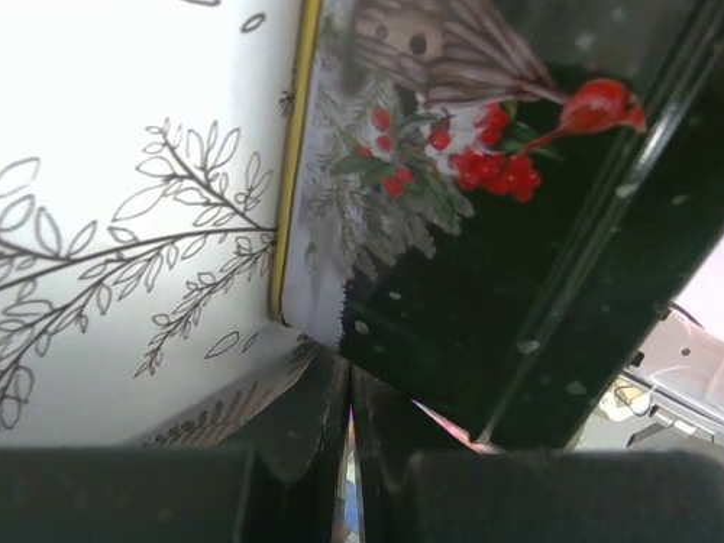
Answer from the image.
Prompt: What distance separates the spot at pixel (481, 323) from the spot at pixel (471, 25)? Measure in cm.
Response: ~4.2 centimetres.

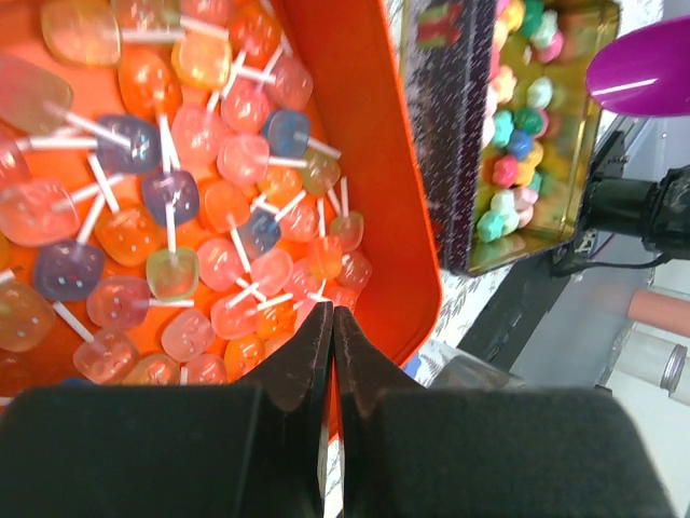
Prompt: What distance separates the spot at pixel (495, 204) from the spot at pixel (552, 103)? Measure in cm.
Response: ~10.3 centimetres.

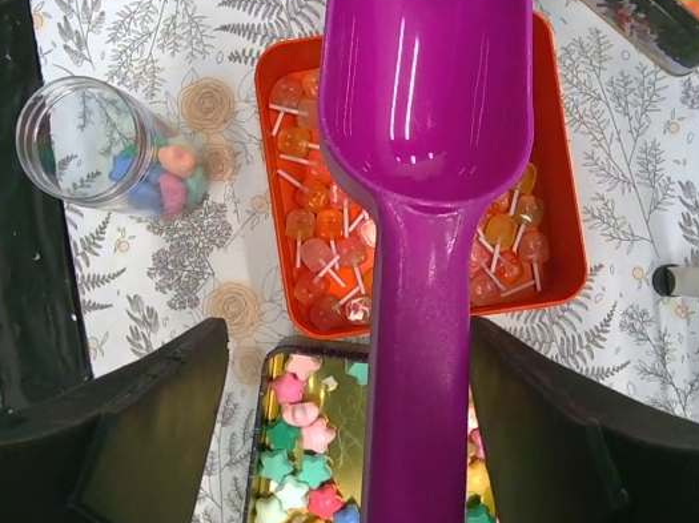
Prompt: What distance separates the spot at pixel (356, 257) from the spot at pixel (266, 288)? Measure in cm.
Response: ~6.7 centimetres.

